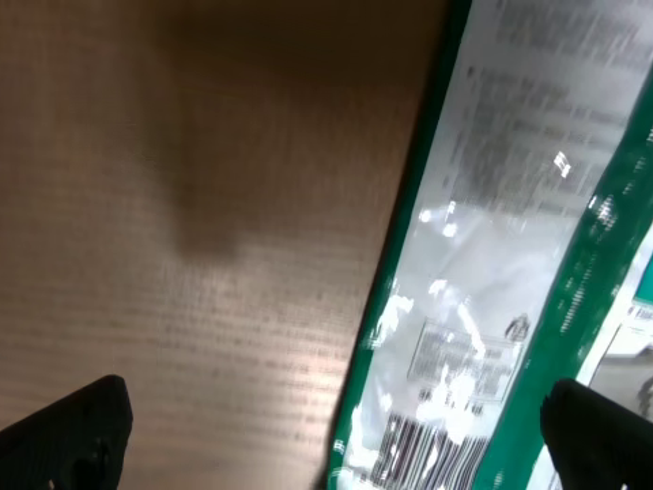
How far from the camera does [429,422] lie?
156 mm

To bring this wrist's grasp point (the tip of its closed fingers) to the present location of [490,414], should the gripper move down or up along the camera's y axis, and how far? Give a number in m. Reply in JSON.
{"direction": "down", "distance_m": 0.026}

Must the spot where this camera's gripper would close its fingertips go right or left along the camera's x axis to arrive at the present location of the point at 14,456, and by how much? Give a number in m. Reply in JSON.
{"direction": "left", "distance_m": 0.047}

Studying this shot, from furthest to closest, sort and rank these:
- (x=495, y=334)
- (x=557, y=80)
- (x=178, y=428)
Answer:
(x=178, y=428) > (x=495, y=334) > (x=557, y=80)

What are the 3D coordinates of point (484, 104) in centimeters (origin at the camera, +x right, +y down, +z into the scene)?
(4.5, -4.0, 12.4)

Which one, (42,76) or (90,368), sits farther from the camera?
(90,368)

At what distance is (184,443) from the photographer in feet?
0.554

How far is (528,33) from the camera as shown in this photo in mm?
119

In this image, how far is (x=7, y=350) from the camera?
15.6 cm

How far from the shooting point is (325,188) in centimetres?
14.1

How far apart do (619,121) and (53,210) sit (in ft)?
0.565

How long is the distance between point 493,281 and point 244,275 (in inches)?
3.20

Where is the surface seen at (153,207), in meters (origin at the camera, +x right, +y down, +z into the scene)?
(-0.055, -0.012, 0.142)

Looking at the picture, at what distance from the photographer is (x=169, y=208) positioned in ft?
0.466

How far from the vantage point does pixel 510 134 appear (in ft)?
0.411

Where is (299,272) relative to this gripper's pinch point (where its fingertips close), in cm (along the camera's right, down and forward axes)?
(-0.9, -2.4, 5.4)

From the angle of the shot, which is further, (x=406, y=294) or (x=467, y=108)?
(x=406, y=294)

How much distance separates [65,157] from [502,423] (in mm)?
169

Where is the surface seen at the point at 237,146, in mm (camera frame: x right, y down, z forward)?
(-27, -30, 137)

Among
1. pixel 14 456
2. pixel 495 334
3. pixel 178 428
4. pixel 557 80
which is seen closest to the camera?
pixel 14 456

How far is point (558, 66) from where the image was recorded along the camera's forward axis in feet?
0.391

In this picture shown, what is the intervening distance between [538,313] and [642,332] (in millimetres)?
35

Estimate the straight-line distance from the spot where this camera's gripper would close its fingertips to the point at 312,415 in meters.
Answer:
0.078

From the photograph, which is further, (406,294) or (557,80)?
(406,294)

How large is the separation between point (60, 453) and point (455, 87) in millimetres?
125

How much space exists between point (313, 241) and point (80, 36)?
91 millimetres

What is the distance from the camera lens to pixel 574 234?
133 mm
